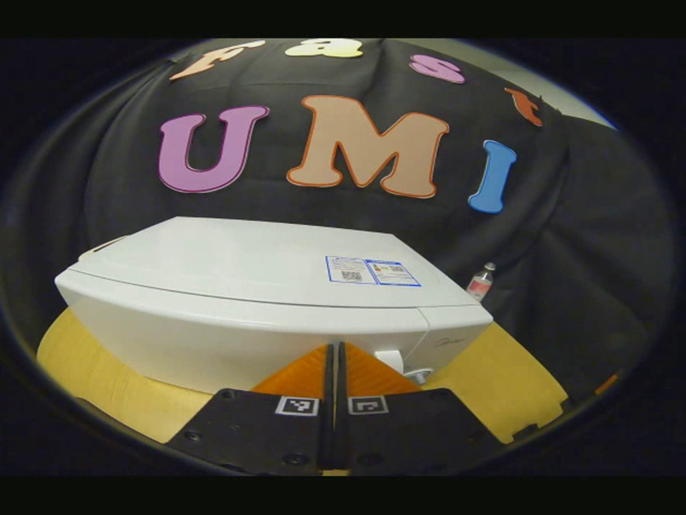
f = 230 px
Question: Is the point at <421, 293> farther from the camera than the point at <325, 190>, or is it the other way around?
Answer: the point at <325, 190>

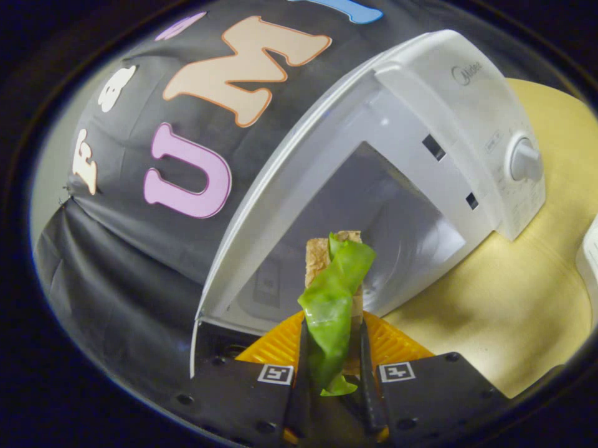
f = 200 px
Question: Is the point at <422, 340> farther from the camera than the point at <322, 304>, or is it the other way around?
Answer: the point at <422, 340>

